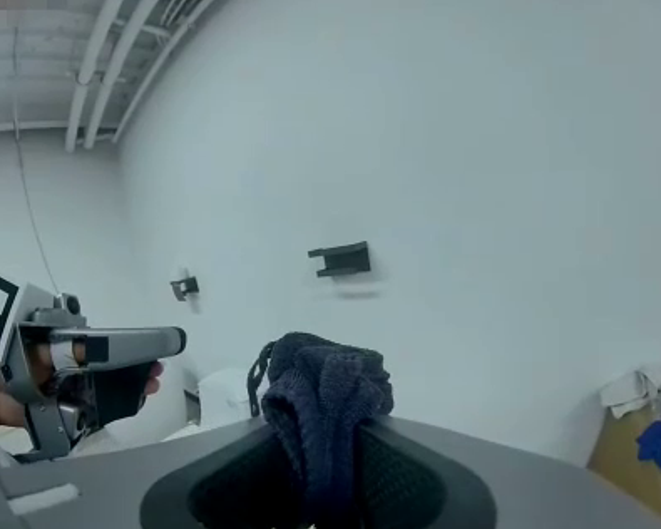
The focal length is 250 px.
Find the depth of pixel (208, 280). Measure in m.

1.360 m from the camera.

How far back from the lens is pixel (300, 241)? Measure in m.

Roughly 0.957 m.

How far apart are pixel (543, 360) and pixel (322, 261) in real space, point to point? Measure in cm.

Approximately 77.2 cm.

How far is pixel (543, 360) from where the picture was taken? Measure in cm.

56.1 cm.

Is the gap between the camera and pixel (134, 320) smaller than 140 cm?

No

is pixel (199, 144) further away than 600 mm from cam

Yes

